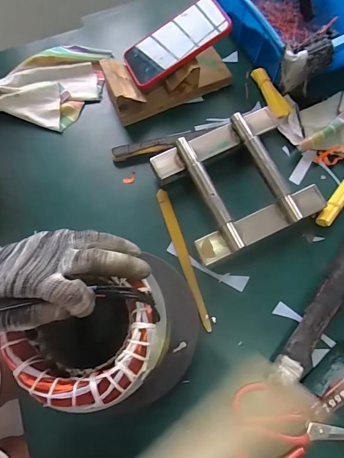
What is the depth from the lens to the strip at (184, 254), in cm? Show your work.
Edge pixels: (159, 189), (209, 332)
Physical size across the view ≈ 21.6 cm
Apparent size = √((209 - 159)² + (332 - 189)²) = 151 px
Focal length ≈ 330 px
Distance = focal length · physical size / apparent size = 330 · 21.6 / 151 = 47.2 cm
